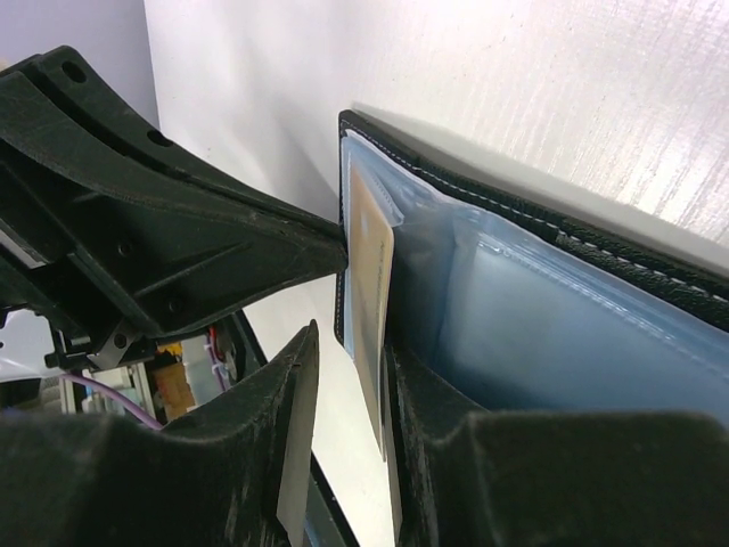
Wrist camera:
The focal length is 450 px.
How much farther point (128,291) is than point (398,46) from the camera: 2.9 centimetres.
Along the camera's viewing axis, point (329,377) is 23.6 centimetres out.
The card at (370,262) has a depth from the camera of 13.9 centimetres.
Comparing how far point (103,336) and point (321,298) are from the camera, the farther is point (321,298).
